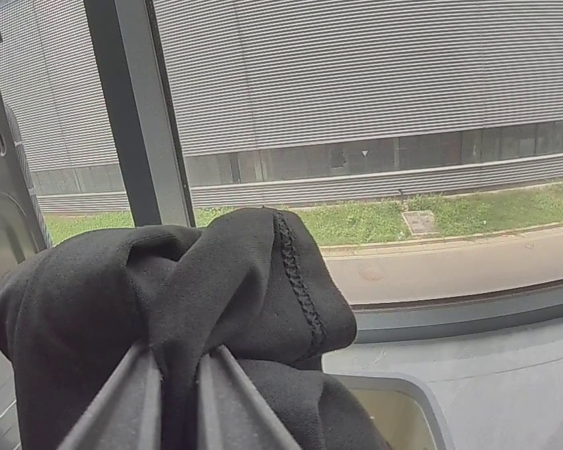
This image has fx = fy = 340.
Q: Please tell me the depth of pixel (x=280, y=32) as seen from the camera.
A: The camera is 60.5 cm from pixel (x=280, y=32).
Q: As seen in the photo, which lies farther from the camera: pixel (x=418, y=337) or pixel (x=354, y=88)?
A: Pixel (x=418, y=337) is the more distant one.
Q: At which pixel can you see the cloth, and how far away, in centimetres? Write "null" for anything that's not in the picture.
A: (x=169, y=311), 7.9 cm
